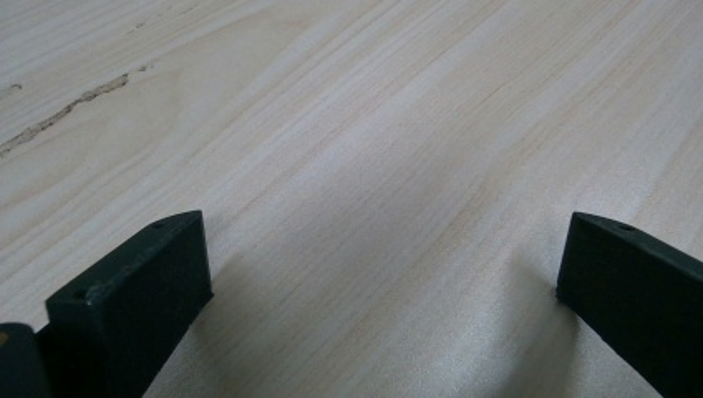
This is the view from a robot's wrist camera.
the surface at column 232, row 208 to the surface at column 556, row 294 dist: 9.6 cm
nearer item, the surface at column 460, row 42 vs the surface at column 556, row 294: the surface at column 556, row 294
the surface at column 630, row 189 z-depth: 11.3 cm
the surface at column 143, row 163 distance to camera: 11.6 cm
depth of the surface at column 232, row 208: 11.0 cm
the surface at column 281, row 349 distance from lens: 9.3 cm
spatial distance the surface at column 375, row 329 to the surface at column 460, row 42: 11.4 cm
